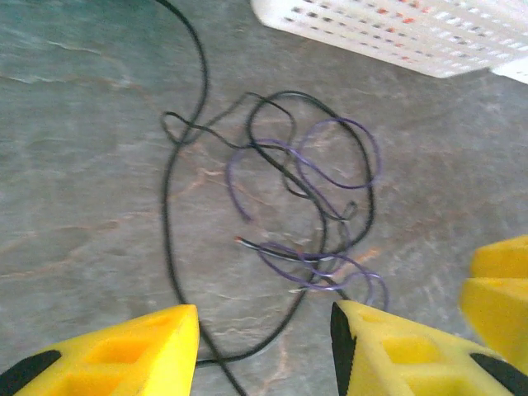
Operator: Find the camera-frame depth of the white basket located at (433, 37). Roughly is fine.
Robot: 213 mm.
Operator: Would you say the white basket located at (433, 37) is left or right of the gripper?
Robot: Right.
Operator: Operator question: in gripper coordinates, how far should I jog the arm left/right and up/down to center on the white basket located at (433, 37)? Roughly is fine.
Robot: Right by 111 mm, then up by 75 mm.
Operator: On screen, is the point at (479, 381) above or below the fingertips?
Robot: Below.
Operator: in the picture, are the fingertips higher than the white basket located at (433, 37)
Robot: No.
